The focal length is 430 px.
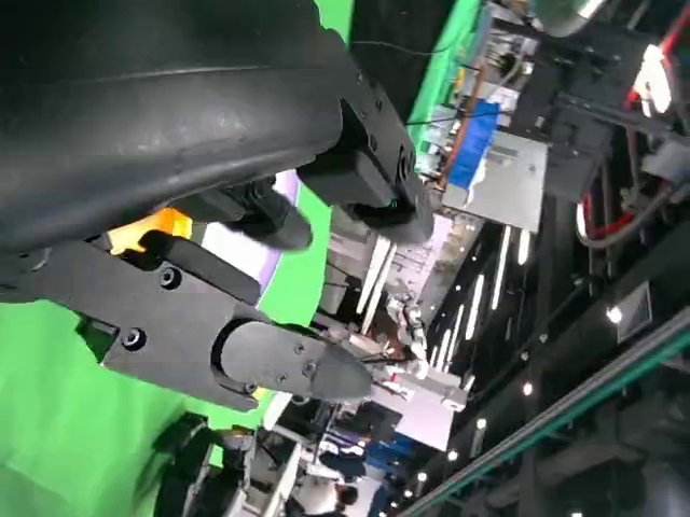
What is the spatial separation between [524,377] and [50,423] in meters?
5.765

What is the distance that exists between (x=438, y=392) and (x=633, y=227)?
3.403 metres

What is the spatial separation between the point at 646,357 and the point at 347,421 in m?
2.596

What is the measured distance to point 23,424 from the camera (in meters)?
0.227

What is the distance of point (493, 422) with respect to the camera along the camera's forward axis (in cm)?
569.8

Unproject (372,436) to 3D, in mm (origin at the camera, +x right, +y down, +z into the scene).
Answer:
(166, 1359, 3243)

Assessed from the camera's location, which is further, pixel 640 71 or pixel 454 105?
pixel 640 71

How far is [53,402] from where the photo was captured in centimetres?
24.4

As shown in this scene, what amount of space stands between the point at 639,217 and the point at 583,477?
2827 millimetres

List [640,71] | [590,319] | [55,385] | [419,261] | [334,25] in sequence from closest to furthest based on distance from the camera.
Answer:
[55,385] < [334,25] < [640,71] < [590,319] < [419,261]

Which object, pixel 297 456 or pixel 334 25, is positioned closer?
pixel 334 25

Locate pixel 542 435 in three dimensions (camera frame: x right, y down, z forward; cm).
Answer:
(207.2, 190.6, 454.7)

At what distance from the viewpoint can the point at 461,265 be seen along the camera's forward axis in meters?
7.267

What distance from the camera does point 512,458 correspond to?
5251 millimetres

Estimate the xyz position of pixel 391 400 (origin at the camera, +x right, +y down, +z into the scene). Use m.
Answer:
(0.322, 1.104, 3.332)

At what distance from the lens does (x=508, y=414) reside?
555.8 cm

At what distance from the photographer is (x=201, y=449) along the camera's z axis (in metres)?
0.414

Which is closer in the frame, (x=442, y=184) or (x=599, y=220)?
(x=442, y=184)

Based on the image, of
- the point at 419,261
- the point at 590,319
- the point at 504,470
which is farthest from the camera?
the point at 419,261

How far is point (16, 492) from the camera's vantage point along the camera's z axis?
0.776 ft

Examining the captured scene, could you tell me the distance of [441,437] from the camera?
11.281 feet

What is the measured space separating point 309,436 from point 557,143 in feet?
8.385

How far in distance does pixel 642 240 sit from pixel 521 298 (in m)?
2.125
